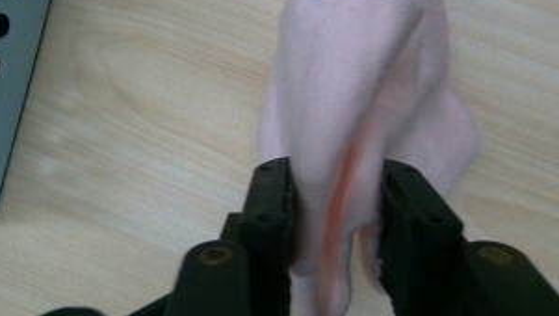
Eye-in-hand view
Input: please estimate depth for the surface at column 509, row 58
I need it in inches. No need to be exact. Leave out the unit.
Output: 6
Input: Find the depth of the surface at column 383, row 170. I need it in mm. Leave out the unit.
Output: 99
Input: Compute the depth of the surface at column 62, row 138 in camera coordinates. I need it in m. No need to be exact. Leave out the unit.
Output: 0.17
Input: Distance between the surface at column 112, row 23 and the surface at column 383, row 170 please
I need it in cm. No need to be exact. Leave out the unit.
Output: 13
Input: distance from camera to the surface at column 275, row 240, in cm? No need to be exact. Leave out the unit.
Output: 8
